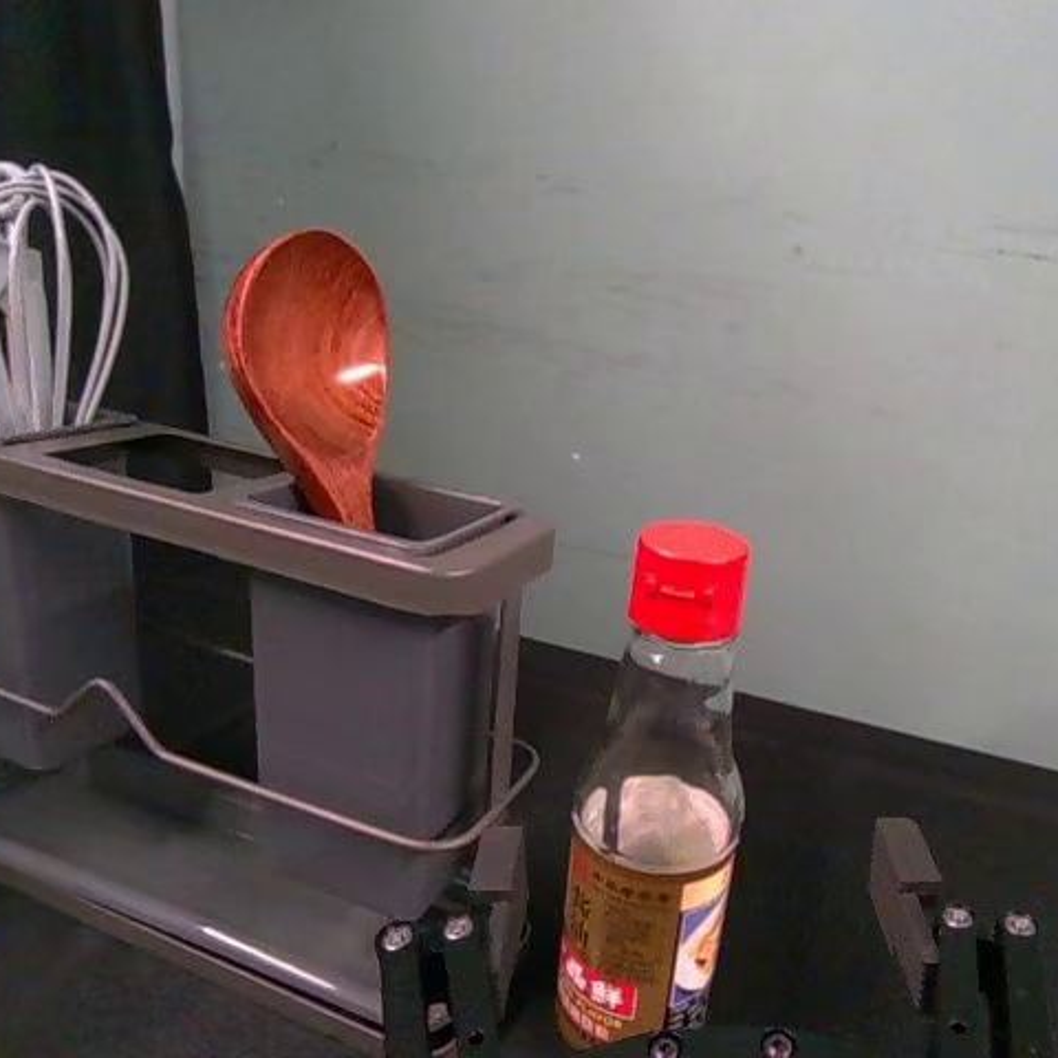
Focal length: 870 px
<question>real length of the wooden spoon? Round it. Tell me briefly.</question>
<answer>Looks like 7 centimeters.</answer>
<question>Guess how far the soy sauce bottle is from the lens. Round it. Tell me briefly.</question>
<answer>Roughly 23 centimeters.</answer>
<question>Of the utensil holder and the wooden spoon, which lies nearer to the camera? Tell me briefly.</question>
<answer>Should be the utensil holder.</answer>
